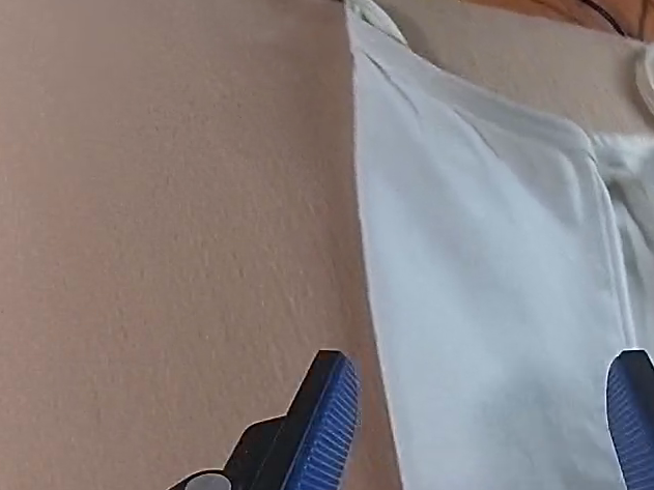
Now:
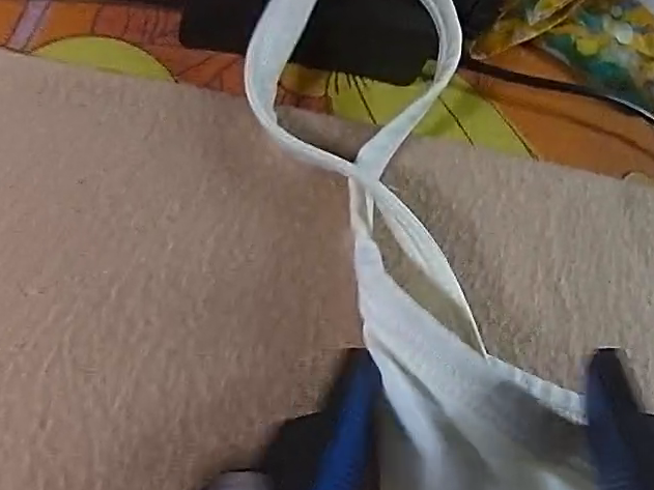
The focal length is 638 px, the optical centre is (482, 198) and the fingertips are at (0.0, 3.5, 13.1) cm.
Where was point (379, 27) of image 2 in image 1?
out of view
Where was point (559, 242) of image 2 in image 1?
[475, 40]
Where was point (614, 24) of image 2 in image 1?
out of view
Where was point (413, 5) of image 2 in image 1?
out of view
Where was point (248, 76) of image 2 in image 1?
out of view
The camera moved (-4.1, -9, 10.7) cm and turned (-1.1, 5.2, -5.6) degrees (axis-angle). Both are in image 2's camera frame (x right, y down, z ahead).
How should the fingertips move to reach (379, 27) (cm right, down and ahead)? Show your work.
Same point in image 1: out of view, so can't triangulate
Estimated depth ≈ 16.1 cm
Right of the camera ≈ -2.7 cm
Down from the camera ≈ -4.5 cm
From the fingertips = (right, down, depth) − fingertips = (-2.7, -4.5, 16.1) − (0.0, 3.5, 13.1) = (-2.7, -8.0, 3.0) cm
Between the fingers? no
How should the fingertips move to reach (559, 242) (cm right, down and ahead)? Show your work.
Same point in image 1: (475, 40)
Lens distortion: small
With the camera's turn undone = (475, 40) rotated by (1.1, -5.2, 5.6) degrees = (433, 24)
Shift in y = 24 − 242 = -218 px
Pixels from centre = 24 − 198 = -174 px
Depth = (focal length × move down − pixels from centre × move ahead) / shift = (638 × (-9) − (-174) × 10.7) / (-218) = (-5742 − (-1861.8)) / (-218) = -3880.2 / (-218) = 17.8 cm
Right of the camera = (x − centre x) × depth / focal length = (559 − 482) × 17.8 / 638 = 2.1 cm
Down from the camera = (y − centre y) × depth / focal length = (242 − 198) × 17.8 / 638 = 1.2 cm
From the fingertips = (right, down, depth) − fingertips = (2.1, 1.2, 17.8) − (0.0, 3.5, 13.1) = (2.1, -2.3, 4.7) cm
Between the fingers? no
